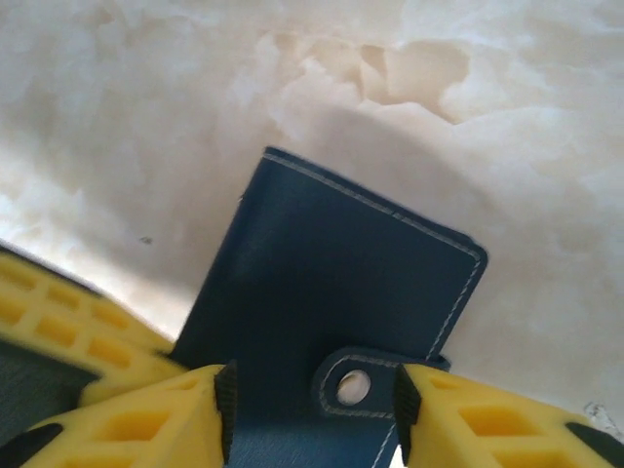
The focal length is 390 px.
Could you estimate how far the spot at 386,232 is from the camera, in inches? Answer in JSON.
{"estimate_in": 4.2}
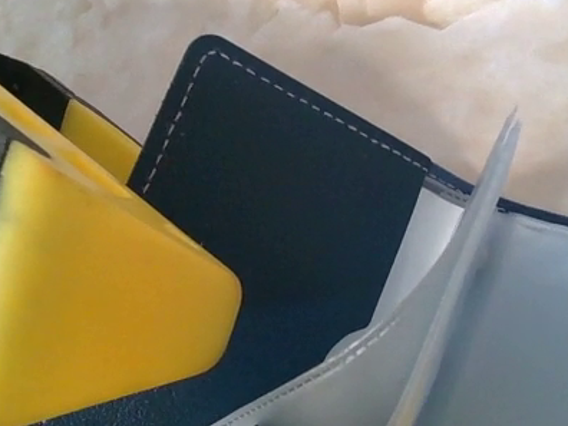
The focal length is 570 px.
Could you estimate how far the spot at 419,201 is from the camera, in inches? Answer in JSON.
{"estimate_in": 5.7}
